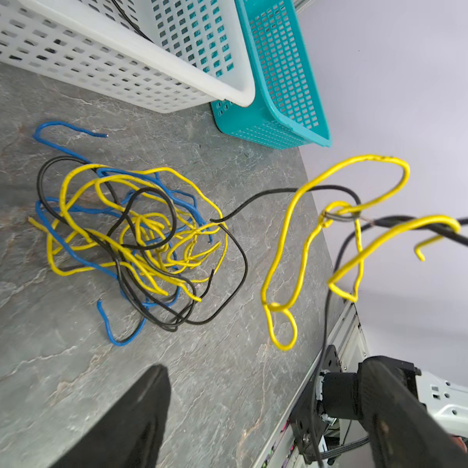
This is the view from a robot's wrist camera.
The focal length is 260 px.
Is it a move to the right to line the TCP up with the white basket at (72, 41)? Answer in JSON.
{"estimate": false}

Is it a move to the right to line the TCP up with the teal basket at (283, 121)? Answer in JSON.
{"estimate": true}

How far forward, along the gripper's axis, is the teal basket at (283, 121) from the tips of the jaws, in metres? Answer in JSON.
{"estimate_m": 0.294}

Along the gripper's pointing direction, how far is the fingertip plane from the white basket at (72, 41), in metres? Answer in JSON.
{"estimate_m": 0.138}

